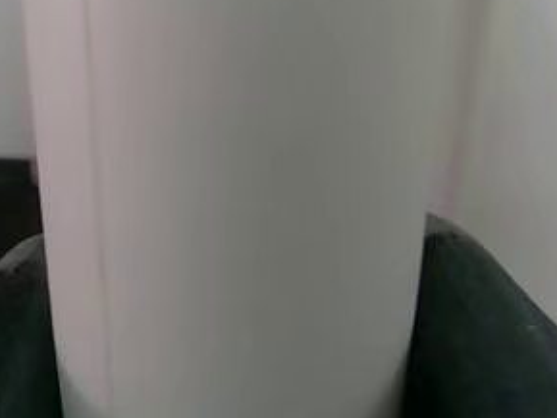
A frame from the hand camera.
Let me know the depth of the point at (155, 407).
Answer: 6 cm
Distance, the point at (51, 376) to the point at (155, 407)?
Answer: 1 cm
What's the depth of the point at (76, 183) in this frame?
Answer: 6 cm
